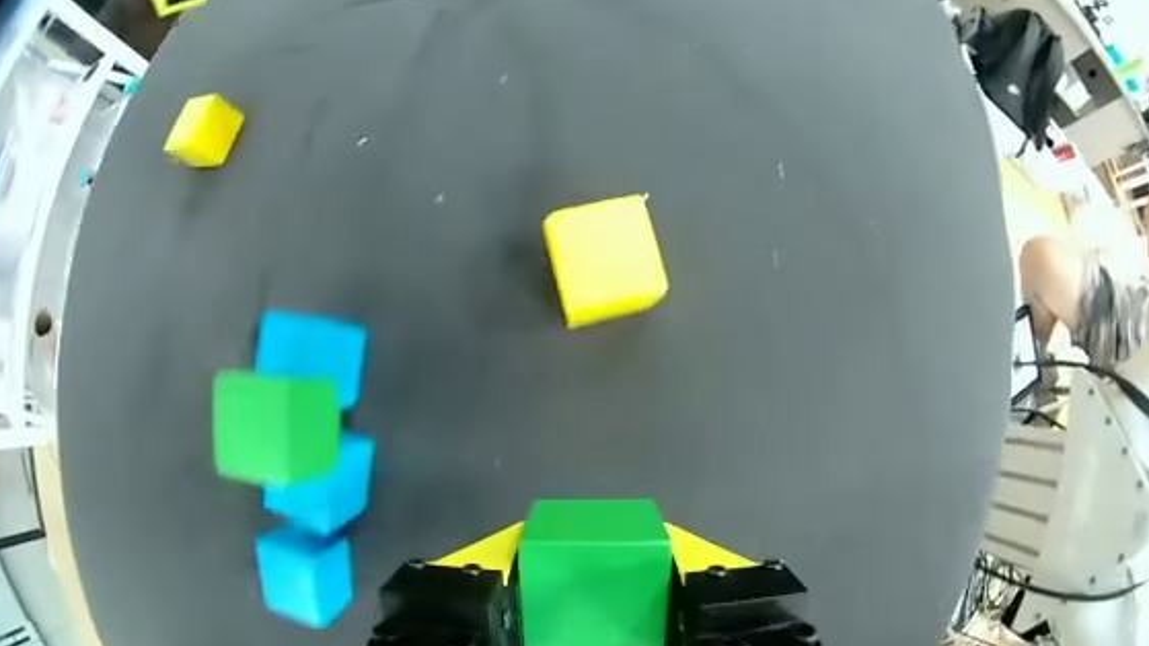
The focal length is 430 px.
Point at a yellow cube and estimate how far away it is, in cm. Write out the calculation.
Position in the image: (603, 247)
Opposite edges: (553, 272), (657, 246)
Size in pixels = sqrt((657 - 553)^2 + (272 - 246)^2) = 107 px
True size ≈ 3.1 cm
Depth = focal length * true size / size in pixels = 430 * 3.1 / 107 = 12.5 cm
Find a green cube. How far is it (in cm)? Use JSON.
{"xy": [274, 422], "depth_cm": 8.9}
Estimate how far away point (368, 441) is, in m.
0.143
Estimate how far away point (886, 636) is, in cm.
15.2
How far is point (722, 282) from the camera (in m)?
0.154
